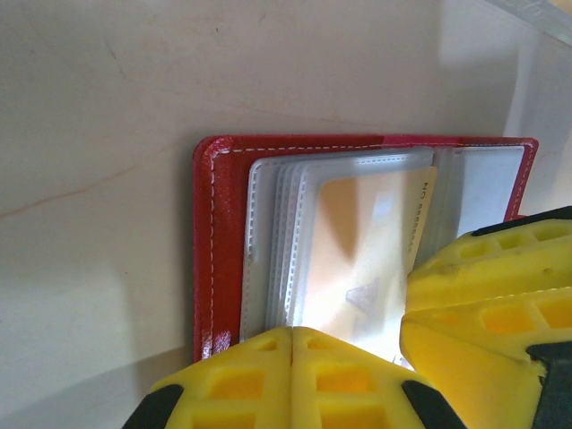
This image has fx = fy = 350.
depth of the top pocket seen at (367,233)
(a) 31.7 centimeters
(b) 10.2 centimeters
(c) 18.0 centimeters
b

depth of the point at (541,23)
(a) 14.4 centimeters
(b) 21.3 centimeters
a

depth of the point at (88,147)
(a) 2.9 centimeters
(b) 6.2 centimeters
b

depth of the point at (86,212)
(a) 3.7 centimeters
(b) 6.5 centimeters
b

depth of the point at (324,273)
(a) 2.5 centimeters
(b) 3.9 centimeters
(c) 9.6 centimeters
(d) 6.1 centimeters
c

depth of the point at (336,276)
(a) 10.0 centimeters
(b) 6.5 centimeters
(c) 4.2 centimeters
a

